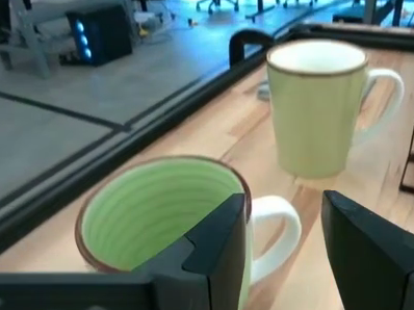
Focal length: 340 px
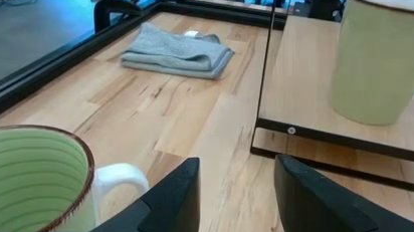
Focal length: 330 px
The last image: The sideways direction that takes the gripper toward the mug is left.
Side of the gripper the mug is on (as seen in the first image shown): right
